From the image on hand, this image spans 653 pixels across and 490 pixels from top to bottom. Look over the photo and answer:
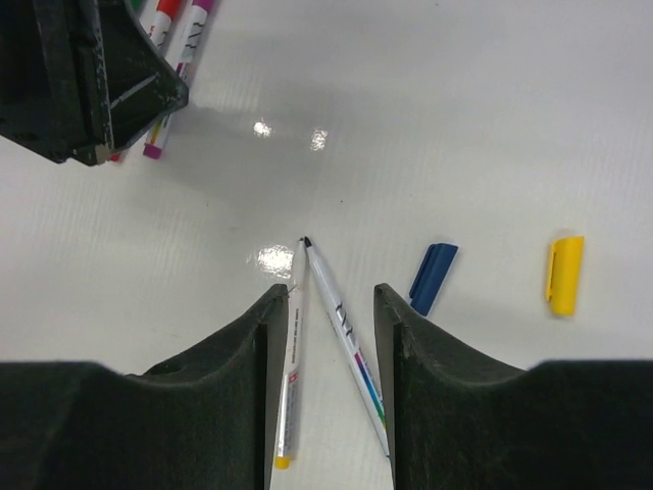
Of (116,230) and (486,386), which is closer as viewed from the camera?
(486,386)

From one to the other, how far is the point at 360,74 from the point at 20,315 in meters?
0.270

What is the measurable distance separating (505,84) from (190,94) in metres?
0.191

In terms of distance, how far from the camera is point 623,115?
0.213 m

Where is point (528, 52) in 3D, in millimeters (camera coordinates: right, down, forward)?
(110, -111, 223)

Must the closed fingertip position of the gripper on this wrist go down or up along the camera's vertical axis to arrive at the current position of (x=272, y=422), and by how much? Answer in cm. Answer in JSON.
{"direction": "down", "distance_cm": 3.2}

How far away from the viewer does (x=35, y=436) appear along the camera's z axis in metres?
0.031

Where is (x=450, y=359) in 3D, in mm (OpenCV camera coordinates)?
(23, 21, 78)

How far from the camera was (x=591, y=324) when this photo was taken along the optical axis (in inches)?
8.22

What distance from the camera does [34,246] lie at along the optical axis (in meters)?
0.265

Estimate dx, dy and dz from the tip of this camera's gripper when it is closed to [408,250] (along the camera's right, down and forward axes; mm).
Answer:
(44, -16, 77)

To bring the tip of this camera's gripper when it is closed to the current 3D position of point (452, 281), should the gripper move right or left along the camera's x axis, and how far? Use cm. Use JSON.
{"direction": "right", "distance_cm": 6.7}

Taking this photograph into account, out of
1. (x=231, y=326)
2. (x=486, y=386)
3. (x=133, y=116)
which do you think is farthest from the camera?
(x=133, y=116)

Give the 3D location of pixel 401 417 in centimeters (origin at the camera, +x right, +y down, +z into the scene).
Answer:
(1.5, 3.7, 8.8)

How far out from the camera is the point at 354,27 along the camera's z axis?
0.241 metres

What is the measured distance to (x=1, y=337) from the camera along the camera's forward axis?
264mm

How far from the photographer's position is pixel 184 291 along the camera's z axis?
9.68 inches

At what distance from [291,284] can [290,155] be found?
7.7 centimetres

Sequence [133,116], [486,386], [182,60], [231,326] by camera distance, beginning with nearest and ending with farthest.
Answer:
[486,386] → [231,326] → [133,116] → [182,60]

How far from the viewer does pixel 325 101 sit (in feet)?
0.788

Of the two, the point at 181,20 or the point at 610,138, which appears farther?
the point at 181,20

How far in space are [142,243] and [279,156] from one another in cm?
10.3

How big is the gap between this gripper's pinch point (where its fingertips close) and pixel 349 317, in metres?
0.083

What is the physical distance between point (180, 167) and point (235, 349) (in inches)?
7.74

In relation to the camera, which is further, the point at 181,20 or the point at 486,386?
the point at 181,20

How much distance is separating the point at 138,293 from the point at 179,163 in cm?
8.6

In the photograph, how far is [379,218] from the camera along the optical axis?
0.755 ft
